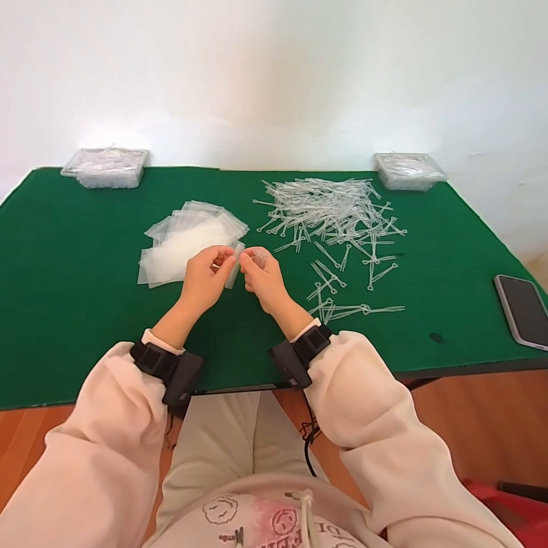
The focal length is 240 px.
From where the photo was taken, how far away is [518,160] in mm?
823

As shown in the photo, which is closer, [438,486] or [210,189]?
[438,486]

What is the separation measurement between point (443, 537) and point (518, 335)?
401 mm

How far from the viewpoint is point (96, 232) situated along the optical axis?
63.6 cm

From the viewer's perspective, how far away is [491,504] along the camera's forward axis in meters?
0.786

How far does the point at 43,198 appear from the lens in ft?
1.920

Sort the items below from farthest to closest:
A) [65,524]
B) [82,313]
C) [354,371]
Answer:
[82,313]
[354,371]
[65,524]

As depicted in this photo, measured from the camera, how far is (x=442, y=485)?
0.233 m

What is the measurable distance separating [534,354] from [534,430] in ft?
2.863

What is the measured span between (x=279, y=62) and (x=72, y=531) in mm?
821

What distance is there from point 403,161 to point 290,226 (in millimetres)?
392

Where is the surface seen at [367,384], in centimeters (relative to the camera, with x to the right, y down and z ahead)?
(12.8, 15.2, 33.5)

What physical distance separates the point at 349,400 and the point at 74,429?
336 mm

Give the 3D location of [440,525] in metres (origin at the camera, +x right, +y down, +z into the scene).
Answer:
(0.145, 0.219, 0.212)

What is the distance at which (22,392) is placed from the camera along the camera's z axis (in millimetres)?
480

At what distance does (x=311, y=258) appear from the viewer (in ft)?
1.765

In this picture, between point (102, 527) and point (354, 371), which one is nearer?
point (102, 527)

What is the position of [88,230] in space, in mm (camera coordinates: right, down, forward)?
(-476, -110, 624)

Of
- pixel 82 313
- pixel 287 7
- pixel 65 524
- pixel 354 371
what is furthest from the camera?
pixel 82 313

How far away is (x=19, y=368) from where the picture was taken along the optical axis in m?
0.479

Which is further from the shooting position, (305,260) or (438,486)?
(305,260)

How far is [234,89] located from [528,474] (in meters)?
1.647

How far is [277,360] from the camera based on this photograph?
1.134 ft
